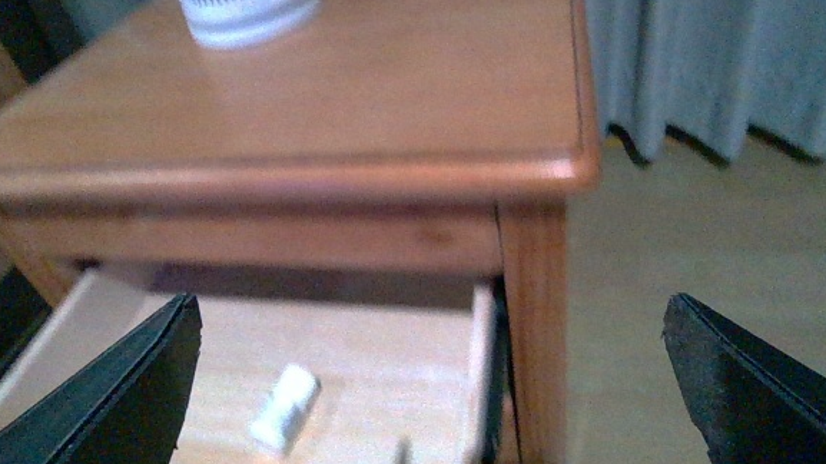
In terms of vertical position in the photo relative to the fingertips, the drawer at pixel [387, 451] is further down.
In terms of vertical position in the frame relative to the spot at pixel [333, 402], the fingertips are further up.
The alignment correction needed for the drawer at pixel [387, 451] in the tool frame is 0.5 centimeters left and 27.6 centimeters down.
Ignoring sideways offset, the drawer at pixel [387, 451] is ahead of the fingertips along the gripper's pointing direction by 16.6 centimeters.
